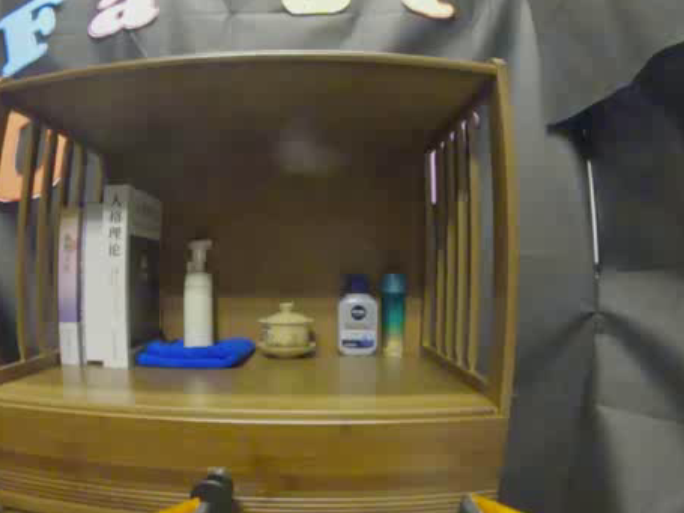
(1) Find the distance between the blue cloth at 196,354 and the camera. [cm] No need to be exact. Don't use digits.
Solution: Sixty-one centimetres.
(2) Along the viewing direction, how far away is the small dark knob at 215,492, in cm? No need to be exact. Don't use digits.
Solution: Thirty-five centimetres.
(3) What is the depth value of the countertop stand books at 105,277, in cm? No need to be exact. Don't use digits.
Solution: Fifty-nine centimetres.
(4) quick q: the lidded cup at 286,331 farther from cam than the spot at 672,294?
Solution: No.
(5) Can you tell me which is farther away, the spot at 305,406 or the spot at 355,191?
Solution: The spot at 355,191.
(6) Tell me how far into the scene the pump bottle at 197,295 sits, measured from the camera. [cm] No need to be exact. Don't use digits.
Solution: Seventy-two centimetres.
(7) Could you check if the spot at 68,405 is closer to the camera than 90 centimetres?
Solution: Yes.
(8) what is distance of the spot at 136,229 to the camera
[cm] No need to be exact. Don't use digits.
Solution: Sixty-four centimetres.
